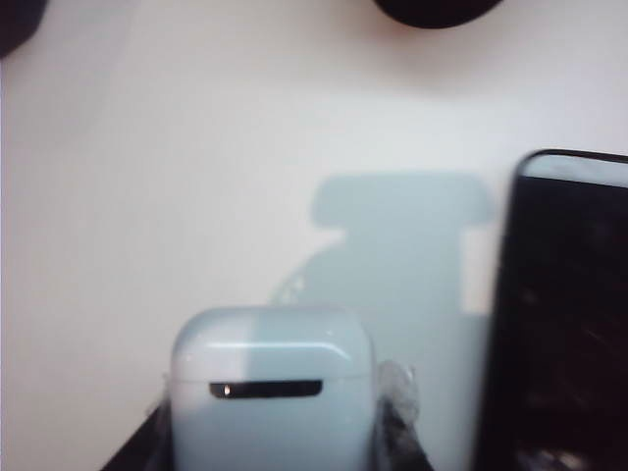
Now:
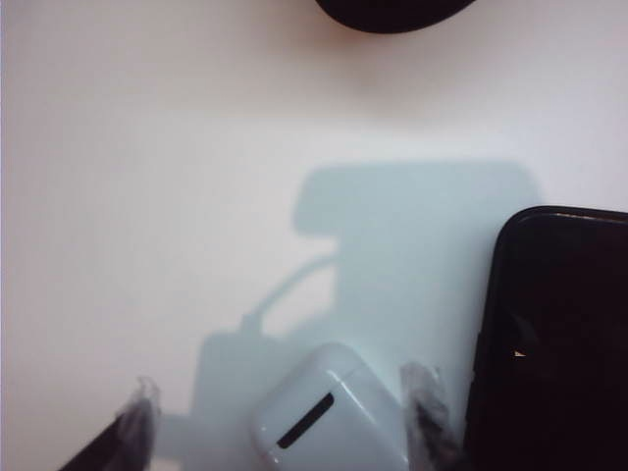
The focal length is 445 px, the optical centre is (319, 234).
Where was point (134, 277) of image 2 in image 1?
[234, 211]
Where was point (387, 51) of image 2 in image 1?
[432, 41]
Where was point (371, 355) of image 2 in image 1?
[422, 260]
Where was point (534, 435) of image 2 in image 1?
[540, 300]
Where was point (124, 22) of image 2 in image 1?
[214, 13]
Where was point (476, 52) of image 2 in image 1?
[500, 43]
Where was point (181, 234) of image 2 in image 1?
[270, 178]
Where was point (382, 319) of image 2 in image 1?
[430, 235]
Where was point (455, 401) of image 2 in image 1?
[484, 288]
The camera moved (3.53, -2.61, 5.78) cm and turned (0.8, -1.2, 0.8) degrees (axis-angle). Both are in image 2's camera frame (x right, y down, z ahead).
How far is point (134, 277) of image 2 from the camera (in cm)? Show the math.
Match in image 1: (234, 211)
Lens distortion: small
Corrected for the turn = (234, 211) rotated by (-0.8, 1.2, -0.8) degrees = (243, 218)
Disparity in x = 243 - 134 = 109 px
Pixels from centre = 243 - 319 = -76 px
Depth = (focal length * move right - pixels from centre * move ahead) / disparity = (445 * 3.53 - (-76) * 5.78) / 109 = (1570.85 - (-439.28)) / 109 = 2010.13 / 109 = 18.4 cm
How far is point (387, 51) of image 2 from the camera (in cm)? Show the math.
Match in image 1: (432, 41)
Lens distortion: small
Corrected for the turn = (432, 41) rotated by (-0.8, 1.2, -0.8) degrees = (439, 46)
Disparity in x = 439 - 387 = 52 px
Pixels from centre = 439 - 319 = 120 px
Depth = (focal length * move right - pixels from centre * move ahead) / disparity = (445 * 3.53 - 120 * 5.78) / 52 = (1570.85 - 693.6) / 52 = 877.25 / 52 = 16.9 cm
